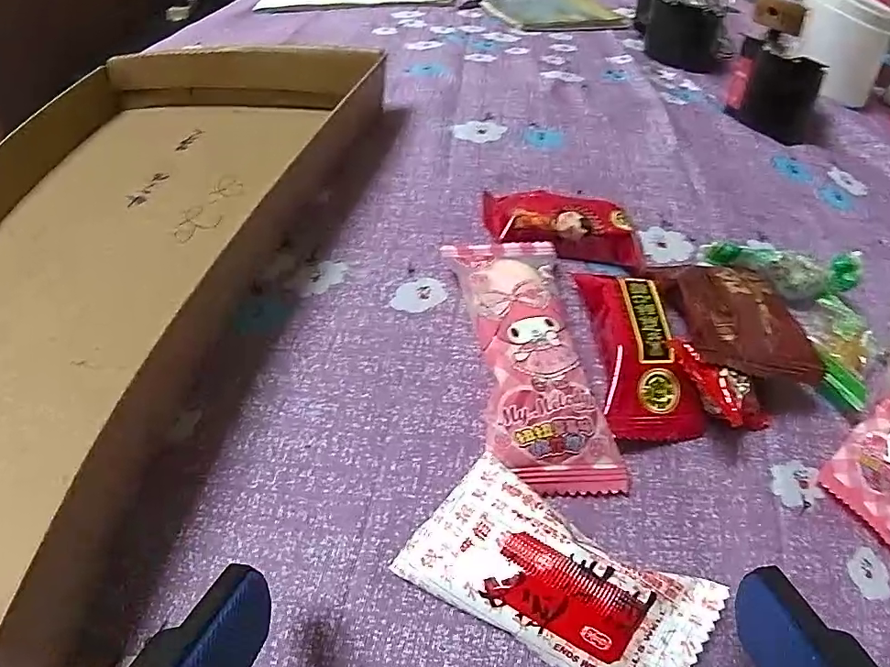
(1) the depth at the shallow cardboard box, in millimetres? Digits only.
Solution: 184
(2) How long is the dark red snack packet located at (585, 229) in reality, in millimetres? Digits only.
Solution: 58
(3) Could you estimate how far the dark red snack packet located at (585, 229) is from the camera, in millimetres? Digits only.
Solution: 197
